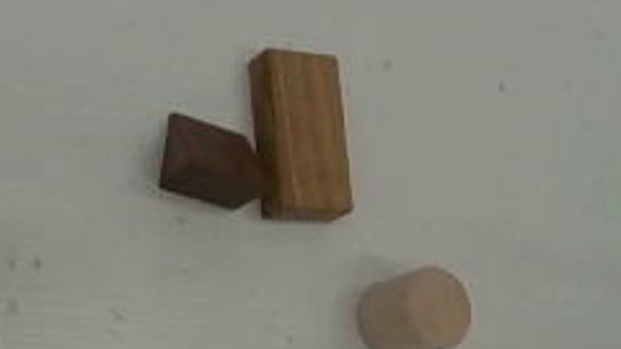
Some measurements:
If the camera turned toward the short tan cylinder near (412, 314) and badly overshot, from which edge of the view would the short tan cylinder near (412, 314) leave, right or left? Answer: Left.
Looking through the camera, which side of the short tan cylinder near (412, 314) does the brown block near (298, 86) sit on, right or left? Answer: Left.
